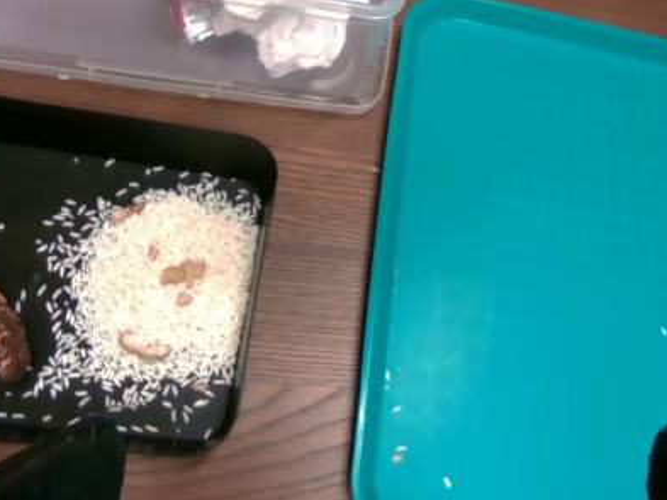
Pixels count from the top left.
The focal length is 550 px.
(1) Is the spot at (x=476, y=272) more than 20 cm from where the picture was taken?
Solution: yes
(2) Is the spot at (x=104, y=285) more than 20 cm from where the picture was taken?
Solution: yes
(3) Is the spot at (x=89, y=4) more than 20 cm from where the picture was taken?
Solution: yes
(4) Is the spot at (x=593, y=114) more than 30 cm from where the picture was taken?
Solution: yes
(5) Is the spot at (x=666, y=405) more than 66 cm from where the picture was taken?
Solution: no
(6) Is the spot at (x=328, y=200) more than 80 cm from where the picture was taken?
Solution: no
